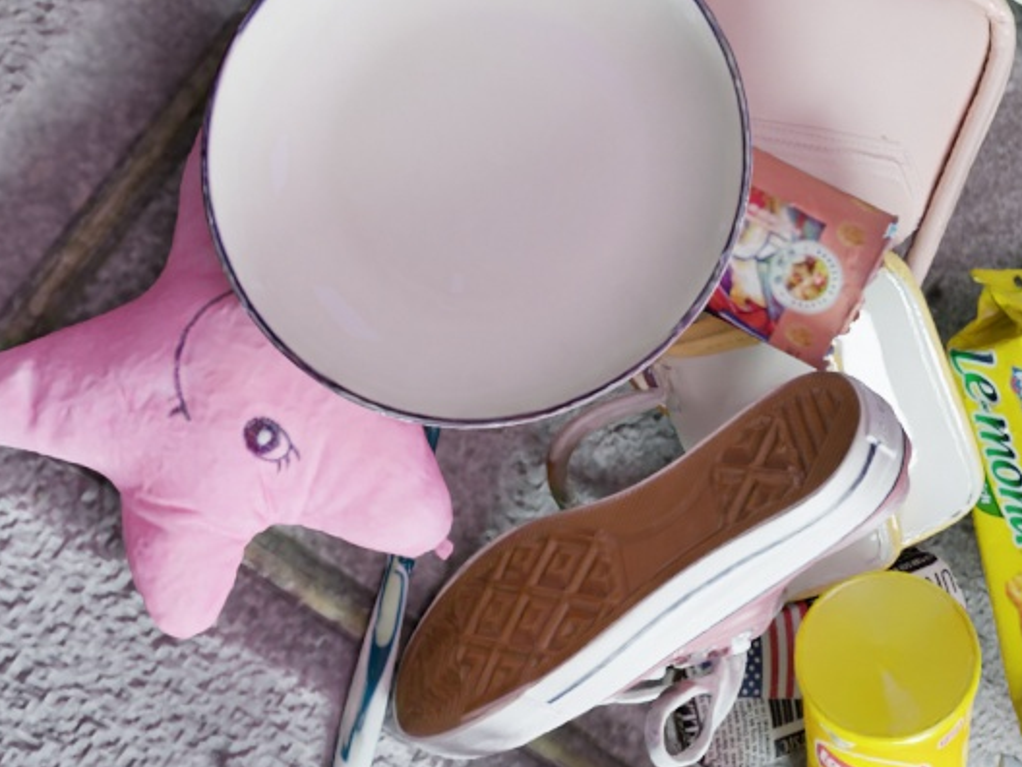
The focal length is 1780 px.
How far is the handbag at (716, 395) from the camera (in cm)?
77.2
